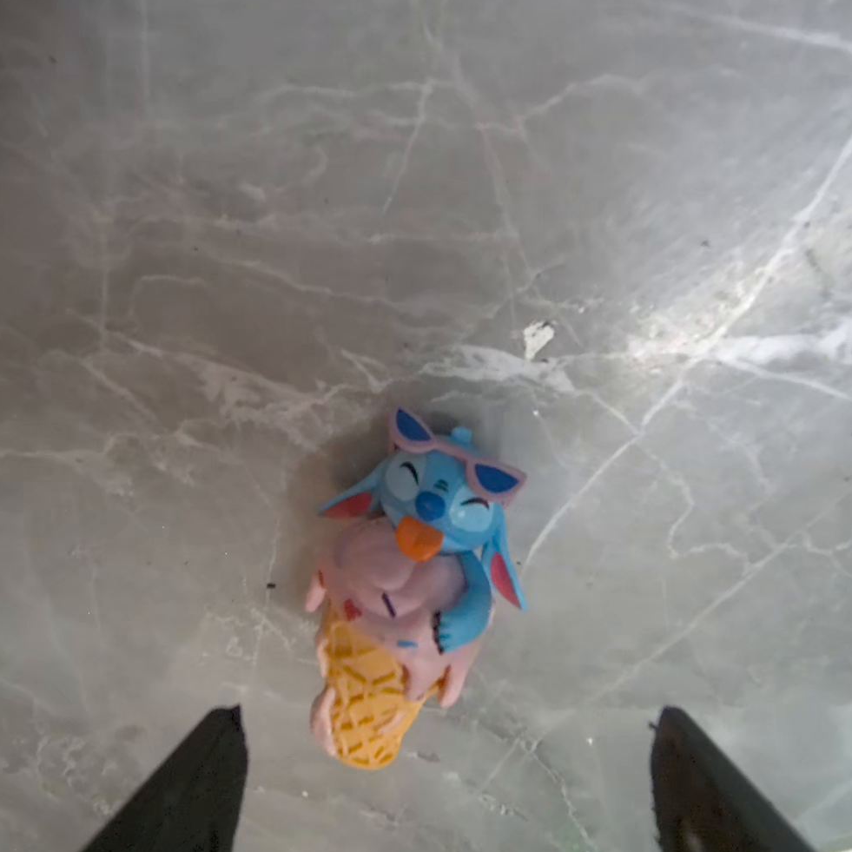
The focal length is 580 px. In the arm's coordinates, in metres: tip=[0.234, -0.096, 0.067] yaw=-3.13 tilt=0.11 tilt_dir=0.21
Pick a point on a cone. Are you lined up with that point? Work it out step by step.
Cone: at (411, 584)
Spot straight below the gripper: (463, 628)
Offset right in the image ≈ -0.010 m
Offset up in the image ≈ 0.006 m
Image right, in the arm's axes = (cos(yaw), sin(yaw)) = (cos(-3.13), sin(-3.13)) = (-1.000, -0.012)
Image up, in the arm's axes = (-sin(yaw), cos(yaw)) = (0.012, -1.000)
Move = offset right × image right + offset up × image up = -0.010 × (-1.000, -0.012) + 0.006 × (0.012, -1.000) = (0.010, -0.006) m
New position = tip + move = (0.234, -0.096) + (0.010, -0.006) = (0.244, -0.102) m
Distance to move = √(0.010² + (-0.006)²) = 0.012 m
Lined up (within 0.02 m)? 0.012 < 0.02, so yes
